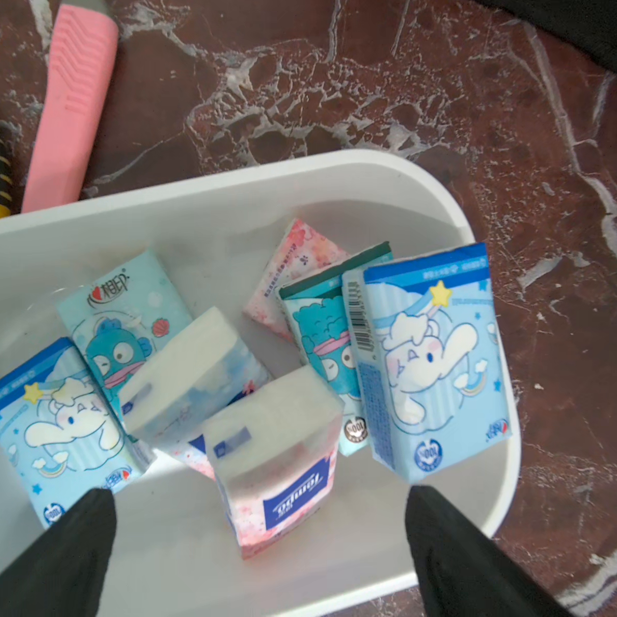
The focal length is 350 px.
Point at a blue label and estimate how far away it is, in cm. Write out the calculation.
Pixel: (289, 501)
Endpoints: (265, 517), (328, 470)
Span in pixels = √((328 - 265)² + (517 - 470)²) = 79 px
Actual span ≈ 3.2 cm
Distance from the camera = focal length × actual span / span in pixels = 350 × 3.2 / 79 = 14.2 cm
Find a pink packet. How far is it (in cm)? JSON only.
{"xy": [307, 252], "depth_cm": 17.3}
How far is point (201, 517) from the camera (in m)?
0.18
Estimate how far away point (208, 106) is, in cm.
21.0
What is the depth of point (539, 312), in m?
0.22
